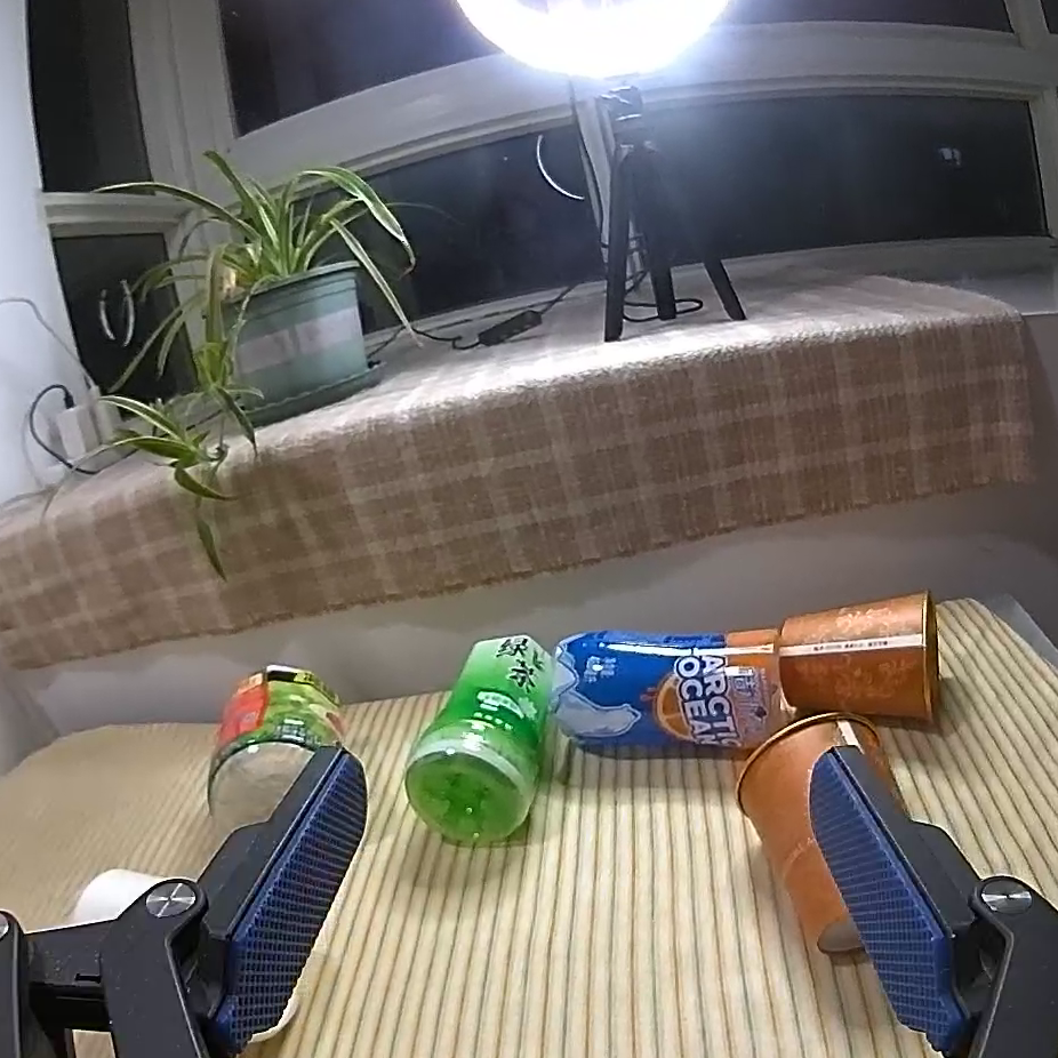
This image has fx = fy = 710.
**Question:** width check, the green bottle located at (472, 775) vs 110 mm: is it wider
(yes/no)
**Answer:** no

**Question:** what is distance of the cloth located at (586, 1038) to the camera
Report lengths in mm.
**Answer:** 224 mm

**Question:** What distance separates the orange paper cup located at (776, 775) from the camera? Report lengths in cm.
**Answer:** 26.2 cm

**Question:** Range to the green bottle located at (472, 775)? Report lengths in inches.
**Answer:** 12.3 in

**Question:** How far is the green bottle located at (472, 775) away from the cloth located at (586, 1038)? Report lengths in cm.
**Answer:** 13.1 cm

